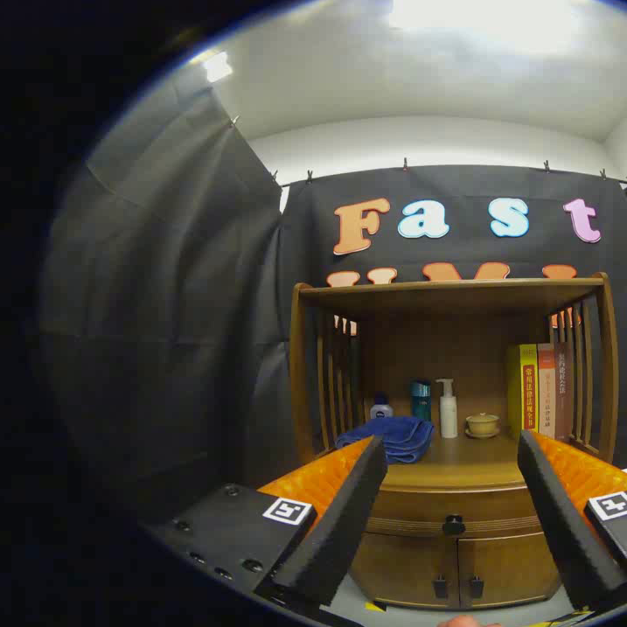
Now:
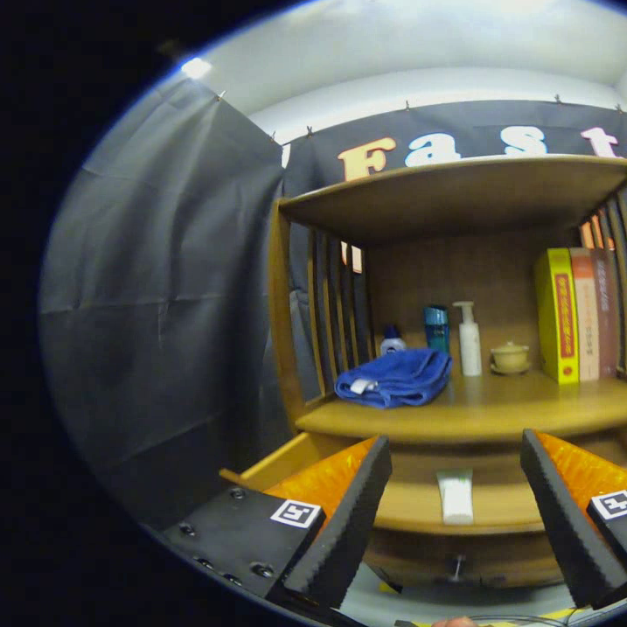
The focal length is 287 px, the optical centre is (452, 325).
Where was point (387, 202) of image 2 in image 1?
[389, 300]
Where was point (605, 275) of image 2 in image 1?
[564, 366]
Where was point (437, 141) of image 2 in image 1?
[429, 209]
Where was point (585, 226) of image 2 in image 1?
[553, 318]
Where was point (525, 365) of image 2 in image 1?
[494, 432]
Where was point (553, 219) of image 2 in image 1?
[528, 312]
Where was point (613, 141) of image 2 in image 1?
[592, 213]
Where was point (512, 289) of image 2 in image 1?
[487, 368]
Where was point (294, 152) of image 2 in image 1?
[292, 196]
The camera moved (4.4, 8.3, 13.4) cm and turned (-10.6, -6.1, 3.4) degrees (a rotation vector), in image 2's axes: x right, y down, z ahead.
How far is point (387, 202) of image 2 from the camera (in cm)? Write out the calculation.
Match in image 1: (389, 300)
Lens distortion: too large to triangulate
Depth by eye ≈ 46.4 cm
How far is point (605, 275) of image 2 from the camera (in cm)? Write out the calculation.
Match in image 1: (564, 366)
Lens distortion: too large to triangulate
Depth by eye ≈ 48.8 cm
